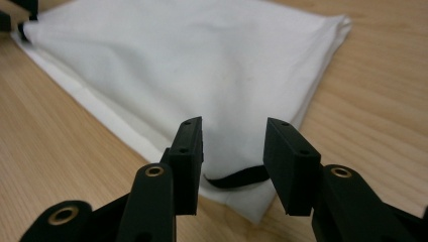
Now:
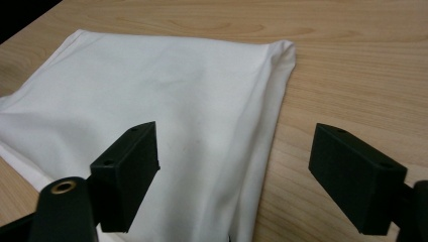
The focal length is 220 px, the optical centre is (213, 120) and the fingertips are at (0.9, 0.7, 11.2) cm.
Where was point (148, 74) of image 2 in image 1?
[202, 16]
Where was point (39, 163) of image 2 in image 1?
[83, 73]
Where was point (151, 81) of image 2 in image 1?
[203, 23]
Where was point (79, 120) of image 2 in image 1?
[125, 44]
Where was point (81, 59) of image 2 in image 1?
out of view
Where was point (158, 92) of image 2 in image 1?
[210, 33]
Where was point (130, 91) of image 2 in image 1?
[181, 27]
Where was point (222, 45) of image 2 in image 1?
[277, 9]
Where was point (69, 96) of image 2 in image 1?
[115, 23]
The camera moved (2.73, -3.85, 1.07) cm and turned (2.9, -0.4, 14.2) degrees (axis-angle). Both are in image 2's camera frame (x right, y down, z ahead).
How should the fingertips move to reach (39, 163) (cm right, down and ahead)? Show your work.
Same point in image 1: (83, 73)
Lens distortion: small
With the camera's turn undone = (83, 73) rotated by (-2.9, 0.4, -14.2) degrees = (80, 117)
Shift in y = 117 - 163 = -46 px
Pixels from centre = 117 - 120 = -3 px
Depth = (focal length × move down - pixels from centre × move ahead) / shift = (220 × (-3.85) - (-3) × 1.07) / (-46) = (-847 - (-3.21)) / (-46) = -843.79 / (-46) = 18.3 cm
Right of the camera = (x - centre x) × depth / focal length = (39 - 213) × 18.3 / 220 = -14.5 cm
Down from the camera = (y - centre y) × depth / focal length = (163 - 120) × 18.3 / 220 = 3.6 cm
Offset = (right, down, depth) - fingertips = (-14.5, 3.6, 18.3) - (0.9, 0.7, 11.2) = (-15.4, 2.9, 7.1) cm
Between the fingers? no
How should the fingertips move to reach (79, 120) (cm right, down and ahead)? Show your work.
Same point in image 1: (125, 44)
Lens distortion: small
With the camera's turn undone = (125, 44) rotated by (-2.9, 0.4, -14.2) degrees = (114, 80)
Shift in y = 80 - 120 = -40 px
Pixels from centre = 80 - 120 = -40 px
Depth = (focal length × move down - pixels from centre × move ahead) / shift = (220 × (-3.85) - (-40) × 1.07) / (-40) = (-847 - (-42.8)) / (-40) = -804.2 / (-40) = 20.1 cm
Right of the camera ≈ -12.4 cm
Down from the camera ≈ 0.0 cm
Offset = (right, down, depth) - fingertips = (-12.4, 0.0, 20.1) - (0.9, 0.7, 11.2) = (-13.3, -0.7, 8.9) cm
Between the fingers? no
